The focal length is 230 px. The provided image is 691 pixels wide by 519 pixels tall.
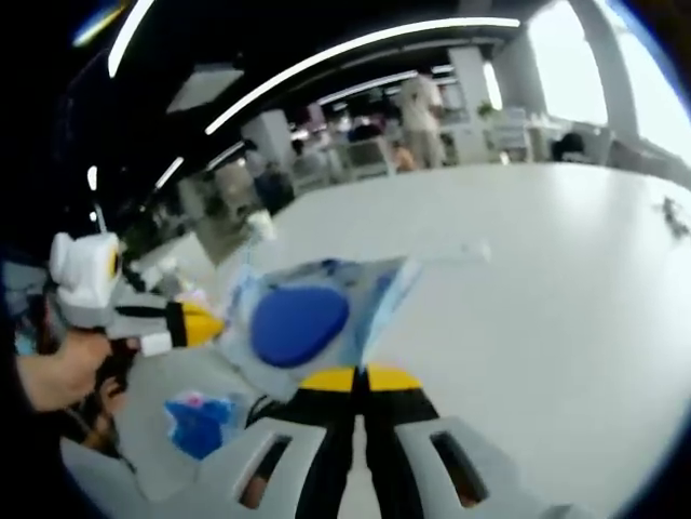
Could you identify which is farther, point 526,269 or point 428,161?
point 428,161

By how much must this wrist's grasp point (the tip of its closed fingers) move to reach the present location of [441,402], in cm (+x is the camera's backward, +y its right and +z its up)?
(-4.8, 6.8, -7.4)

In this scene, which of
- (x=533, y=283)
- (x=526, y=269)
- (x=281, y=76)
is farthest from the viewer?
(x=281, y=76)

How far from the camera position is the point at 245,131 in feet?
13.606

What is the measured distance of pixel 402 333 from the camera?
0.260 meters

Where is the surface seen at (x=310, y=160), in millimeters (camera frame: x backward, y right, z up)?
(-2665, -577, 1308)

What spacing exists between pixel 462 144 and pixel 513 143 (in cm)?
67.5

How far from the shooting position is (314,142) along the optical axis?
9.770ft

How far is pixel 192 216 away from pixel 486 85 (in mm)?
7090

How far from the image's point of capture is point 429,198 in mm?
574

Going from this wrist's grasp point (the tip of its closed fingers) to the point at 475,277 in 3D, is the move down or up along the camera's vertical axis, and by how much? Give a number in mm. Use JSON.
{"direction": "up", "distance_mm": 37}

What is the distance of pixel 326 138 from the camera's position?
118.58 inches

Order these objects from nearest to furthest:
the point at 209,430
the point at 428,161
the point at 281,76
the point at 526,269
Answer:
the point at 209,430 < the point at 526,269 < the point at 428,161 < the point at 281,76

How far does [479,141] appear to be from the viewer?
2.216 m

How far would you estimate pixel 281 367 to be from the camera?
159mm

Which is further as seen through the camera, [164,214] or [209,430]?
[164,214]

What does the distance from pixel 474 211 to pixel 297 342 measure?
44.9 centimetres

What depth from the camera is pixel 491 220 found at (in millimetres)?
399

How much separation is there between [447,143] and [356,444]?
3032 millimetres

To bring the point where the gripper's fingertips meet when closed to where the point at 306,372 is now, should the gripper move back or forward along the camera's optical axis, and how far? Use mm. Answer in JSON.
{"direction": "forward", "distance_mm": 20}

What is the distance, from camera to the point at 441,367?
20.7 centimetres

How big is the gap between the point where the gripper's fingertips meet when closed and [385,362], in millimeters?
120

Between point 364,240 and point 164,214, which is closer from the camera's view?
point 364,240

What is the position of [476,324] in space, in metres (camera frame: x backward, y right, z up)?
(-0.232, 0.138, -0.070)

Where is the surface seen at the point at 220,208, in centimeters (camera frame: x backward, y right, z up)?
(-427.5, -293.9, 121.4)

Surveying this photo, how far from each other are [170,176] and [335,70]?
430.1cm

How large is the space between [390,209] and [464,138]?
2519 millimetres
